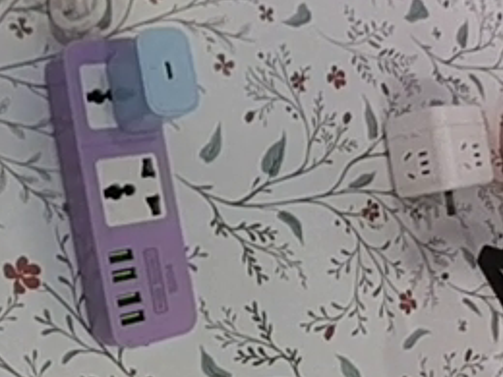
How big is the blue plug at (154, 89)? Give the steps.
Physical size ≈ 4.4 cm
Opposite edges: (144, 32), (160, 123)
Apparent size = sqrt((160 - 144)^2 + (123 - 32)^2) = 92 px
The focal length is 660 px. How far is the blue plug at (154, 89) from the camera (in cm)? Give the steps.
Distance from the camera = focal length * physical size / apparent size = 660 * 4.4 / 92 = 31.6 cm
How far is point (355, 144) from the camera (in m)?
0.45
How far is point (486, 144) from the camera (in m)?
0.43
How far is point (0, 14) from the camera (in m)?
0.34
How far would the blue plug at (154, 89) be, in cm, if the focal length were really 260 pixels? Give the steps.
Distance from the camera = focal length * physical size / apparent size = 260 * 4.4 / 92 = 12.4 cm
